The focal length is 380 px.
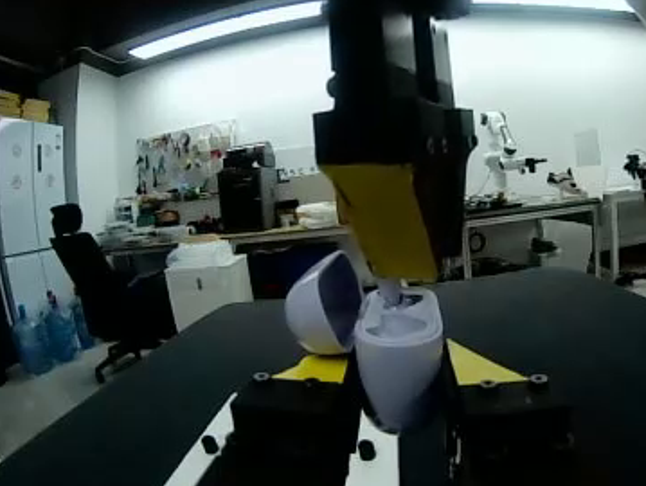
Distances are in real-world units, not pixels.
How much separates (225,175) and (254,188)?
0.823 ft

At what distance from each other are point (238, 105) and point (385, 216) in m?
3.426

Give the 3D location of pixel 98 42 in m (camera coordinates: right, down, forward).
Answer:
(-2.415, -1.864, 2.967)

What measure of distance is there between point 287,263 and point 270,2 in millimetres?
2061

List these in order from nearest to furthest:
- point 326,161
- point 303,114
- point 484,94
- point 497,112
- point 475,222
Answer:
1. point 326,161
2. point 475,222
3. point 497,112
4. point 484,94
5. point 303,114

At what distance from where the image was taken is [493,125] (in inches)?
96.74

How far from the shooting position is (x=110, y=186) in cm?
344.8

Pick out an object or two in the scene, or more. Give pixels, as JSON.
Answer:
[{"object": "open lavender earbud case", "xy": [402, 353]}]

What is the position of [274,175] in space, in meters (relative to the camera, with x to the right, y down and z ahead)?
(-0.389, -0.517, 2.936)

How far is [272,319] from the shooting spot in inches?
24.00

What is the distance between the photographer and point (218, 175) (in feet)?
9.037

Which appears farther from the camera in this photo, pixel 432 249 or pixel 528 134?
pixel 528 134

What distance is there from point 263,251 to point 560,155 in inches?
98.42

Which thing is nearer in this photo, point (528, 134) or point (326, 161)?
point (326, 161)

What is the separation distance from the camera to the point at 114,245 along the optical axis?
286.5cm

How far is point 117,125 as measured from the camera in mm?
3546

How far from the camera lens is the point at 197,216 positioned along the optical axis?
3.306m

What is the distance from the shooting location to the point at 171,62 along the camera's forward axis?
3.348 m
